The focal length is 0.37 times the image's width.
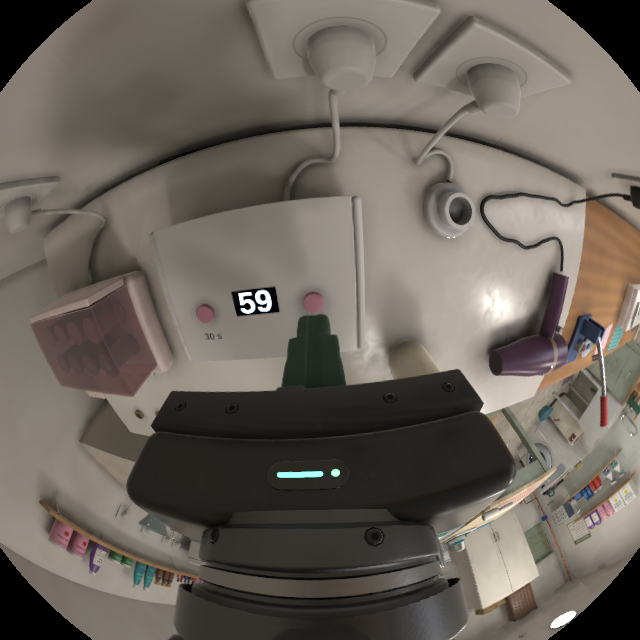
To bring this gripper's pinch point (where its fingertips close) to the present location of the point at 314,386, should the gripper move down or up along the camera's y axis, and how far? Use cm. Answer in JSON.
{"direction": "down", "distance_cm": 2.2}

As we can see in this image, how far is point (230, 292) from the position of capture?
194 millimetres

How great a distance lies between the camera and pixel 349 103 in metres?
0.16

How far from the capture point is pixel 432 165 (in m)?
0.22

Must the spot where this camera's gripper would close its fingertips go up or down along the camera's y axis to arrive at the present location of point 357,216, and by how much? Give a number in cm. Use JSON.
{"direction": "up", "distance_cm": 8.5}

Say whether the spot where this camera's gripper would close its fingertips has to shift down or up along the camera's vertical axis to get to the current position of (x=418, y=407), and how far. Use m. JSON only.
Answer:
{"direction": "down", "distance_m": 0.021}

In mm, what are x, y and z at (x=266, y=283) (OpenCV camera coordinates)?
(-45, -30, 192)

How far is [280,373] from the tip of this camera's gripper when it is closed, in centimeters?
20.0

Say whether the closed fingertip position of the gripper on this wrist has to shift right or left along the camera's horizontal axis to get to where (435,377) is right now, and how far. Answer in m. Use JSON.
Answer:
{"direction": "right", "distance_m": 0.044}

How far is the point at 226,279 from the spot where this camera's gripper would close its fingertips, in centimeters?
8.9

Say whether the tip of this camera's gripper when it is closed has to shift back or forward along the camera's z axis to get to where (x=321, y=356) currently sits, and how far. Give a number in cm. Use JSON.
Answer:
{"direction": "back", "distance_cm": 5.0}

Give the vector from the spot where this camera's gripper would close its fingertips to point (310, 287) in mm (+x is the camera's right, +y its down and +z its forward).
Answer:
(-4, -32, 31)

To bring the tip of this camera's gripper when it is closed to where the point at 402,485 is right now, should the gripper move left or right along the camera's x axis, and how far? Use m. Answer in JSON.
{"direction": "right", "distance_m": 0.022}

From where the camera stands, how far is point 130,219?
22.8 cm

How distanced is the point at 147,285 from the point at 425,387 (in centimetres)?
35.2

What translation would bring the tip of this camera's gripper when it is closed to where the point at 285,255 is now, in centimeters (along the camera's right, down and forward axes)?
(-2.4, -5.7, 1.8)

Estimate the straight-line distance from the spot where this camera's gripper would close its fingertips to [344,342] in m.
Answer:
0.06

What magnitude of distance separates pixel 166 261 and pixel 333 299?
156 mm

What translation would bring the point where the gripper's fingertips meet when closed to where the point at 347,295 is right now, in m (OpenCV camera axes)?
(0.027, -0.026, 0.035)

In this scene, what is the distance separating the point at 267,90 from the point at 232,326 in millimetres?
212
